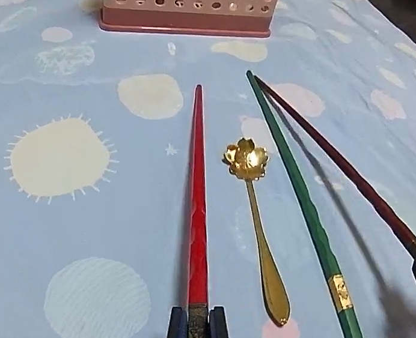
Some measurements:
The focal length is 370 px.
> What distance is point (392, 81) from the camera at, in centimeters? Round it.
38 cm.
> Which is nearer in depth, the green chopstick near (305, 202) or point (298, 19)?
The green chopstick near (305, 202).
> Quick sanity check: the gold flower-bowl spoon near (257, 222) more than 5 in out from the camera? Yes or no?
Yes.
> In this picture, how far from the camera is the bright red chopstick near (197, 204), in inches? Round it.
7 in.
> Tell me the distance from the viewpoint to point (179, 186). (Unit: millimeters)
210 mm.
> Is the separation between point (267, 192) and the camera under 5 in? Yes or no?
No.
